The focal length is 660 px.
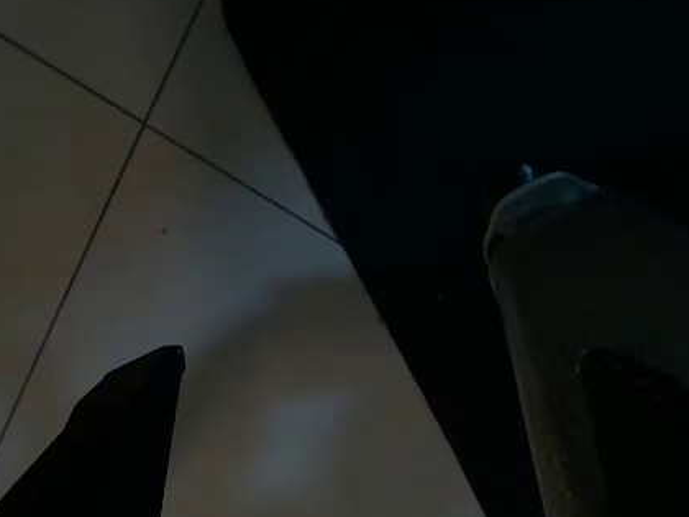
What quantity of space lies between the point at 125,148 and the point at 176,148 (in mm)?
44

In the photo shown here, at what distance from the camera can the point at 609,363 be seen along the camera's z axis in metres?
0.105

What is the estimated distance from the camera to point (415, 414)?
0.620m

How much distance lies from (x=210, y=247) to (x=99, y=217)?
0.104 metres

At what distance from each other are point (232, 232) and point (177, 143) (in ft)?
0.292

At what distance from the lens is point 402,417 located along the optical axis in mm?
622

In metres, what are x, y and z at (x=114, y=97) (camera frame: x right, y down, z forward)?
(-0.195, -0.135, 0.556)

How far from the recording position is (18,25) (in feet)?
1.795

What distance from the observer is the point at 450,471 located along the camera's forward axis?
2.106ft

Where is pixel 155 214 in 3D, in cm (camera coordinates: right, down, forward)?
(-16.9, -3.9, 58.6)

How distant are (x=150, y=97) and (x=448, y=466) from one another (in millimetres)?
441

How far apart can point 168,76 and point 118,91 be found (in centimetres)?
4.4

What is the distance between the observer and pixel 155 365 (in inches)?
3.97

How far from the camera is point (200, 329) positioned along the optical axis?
613 mm

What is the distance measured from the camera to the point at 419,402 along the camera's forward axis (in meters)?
0.623

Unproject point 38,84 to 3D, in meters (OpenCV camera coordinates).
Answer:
(-0.260, -0.148, 0.558)

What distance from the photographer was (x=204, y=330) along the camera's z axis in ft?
2.012
